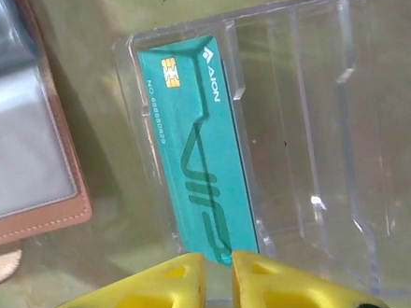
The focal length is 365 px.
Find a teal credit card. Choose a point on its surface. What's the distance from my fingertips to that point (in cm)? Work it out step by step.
Where the fingertips would meet: pixel (218, 268), depth ≈ 9.3 cm
Teal credit card: pixel (195, 145), depth ≈ 13.8 cm
Ahead = object depth - fingertip depth = 13.8 - 9.3 = 4.5 cm
Right of the fingertips ≈ -0.8 cm
Down from the fingertips ≈ -2.9 cm
Straight-line distance = √(ahead² + right² + down²) = √(4.5² + (-0.8)² + (-2.9)²) = 5.4 cm
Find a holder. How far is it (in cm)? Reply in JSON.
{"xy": [23, 229], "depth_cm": 16.8}
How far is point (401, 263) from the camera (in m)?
0.185
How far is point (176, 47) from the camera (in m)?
0.130
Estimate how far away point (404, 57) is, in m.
0.163
